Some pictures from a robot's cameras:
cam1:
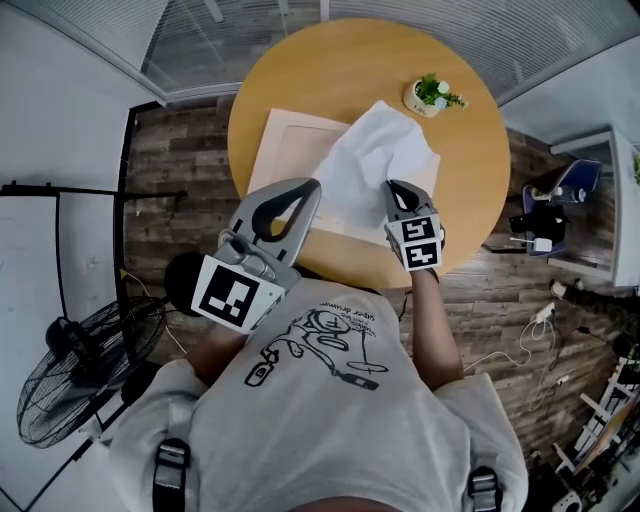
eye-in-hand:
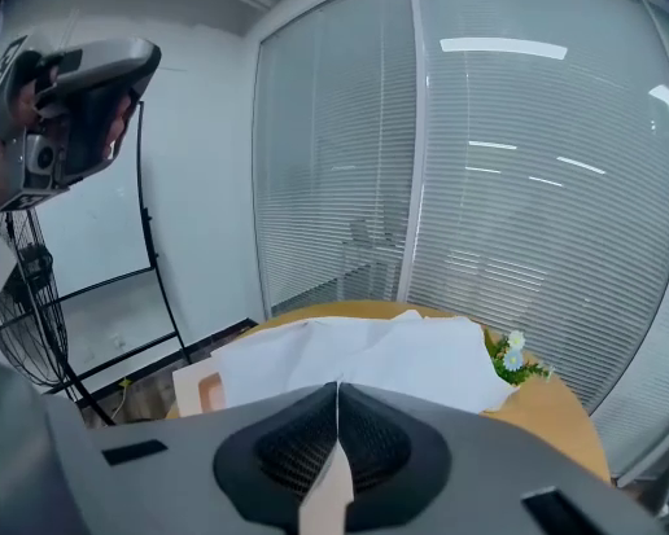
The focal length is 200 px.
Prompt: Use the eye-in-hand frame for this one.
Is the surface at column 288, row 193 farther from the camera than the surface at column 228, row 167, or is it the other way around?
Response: The surface at column 228, row 167.

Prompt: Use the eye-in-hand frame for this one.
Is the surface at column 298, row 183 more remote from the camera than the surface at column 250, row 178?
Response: No.

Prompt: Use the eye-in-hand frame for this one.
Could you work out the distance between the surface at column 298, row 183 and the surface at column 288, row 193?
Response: 0.104 m.

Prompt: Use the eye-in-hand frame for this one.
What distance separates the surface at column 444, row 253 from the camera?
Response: 0.718 m.

